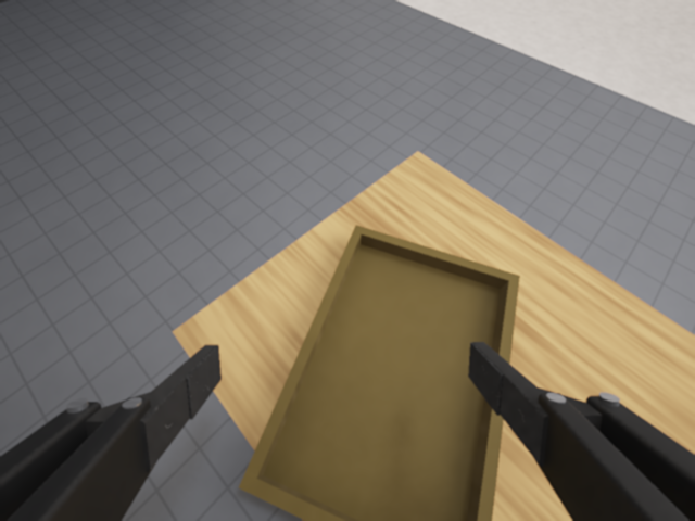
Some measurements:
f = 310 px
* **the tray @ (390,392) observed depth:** 192 mm
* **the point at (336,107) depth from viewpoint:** 333 mm
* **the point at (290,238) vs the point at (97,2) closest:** the point at (290,238)
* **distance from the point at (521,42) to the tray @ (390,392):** 2813 mm
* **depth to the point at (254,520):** 164 mm
